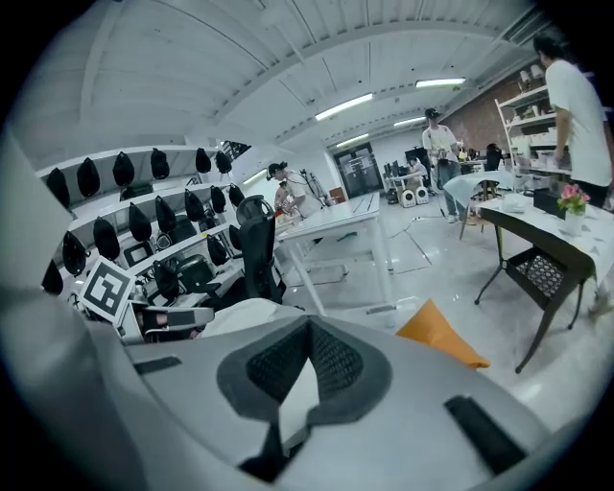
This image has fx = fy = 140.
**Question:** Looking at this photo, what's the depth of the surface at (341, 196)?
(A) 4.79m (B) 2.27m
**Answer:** (A) 4.79m

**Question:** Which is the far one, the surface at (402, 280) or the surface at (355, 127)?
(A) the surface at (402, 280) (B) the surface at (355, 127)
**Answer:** (B) the surface at (355, 127)

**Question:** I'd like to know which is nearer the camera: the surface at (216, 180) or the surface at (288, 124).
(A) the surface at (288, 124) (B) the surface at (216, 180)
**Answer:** (B) the surface at (216, 180)

